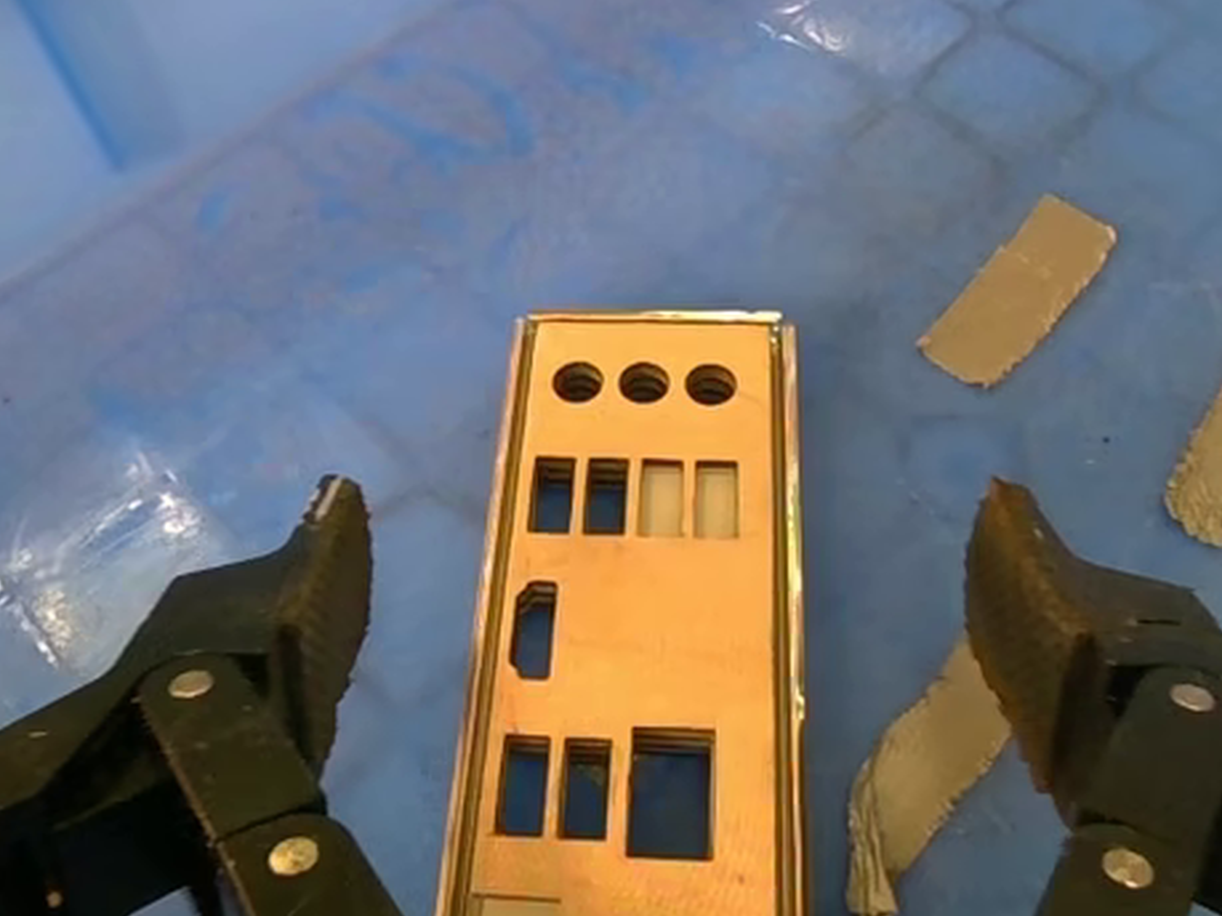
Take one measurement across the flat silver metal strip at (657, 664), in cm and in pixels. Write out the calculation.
Actual size ≈ 5.1 cm
Edges: (472, 664), (802, 664)
Apparent size = 802 − 472 = 330 px
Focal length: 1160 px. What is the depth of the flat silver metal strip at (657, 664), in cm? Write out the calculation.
Depth = focal length × actual size ÷ apparent size = 1160 × 5.1 ÷ 330 = 17.9 cm
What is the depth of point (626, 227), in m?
0.244
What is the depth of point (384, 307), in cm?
23.6
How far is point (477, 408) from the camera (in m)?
0.220
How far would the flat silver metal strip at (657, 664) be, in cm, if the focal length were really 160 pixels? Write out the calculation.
Depth = focal length × actual size ÷ apparent size = 160 × 5.1 ÷ 330 = 2.5 cm
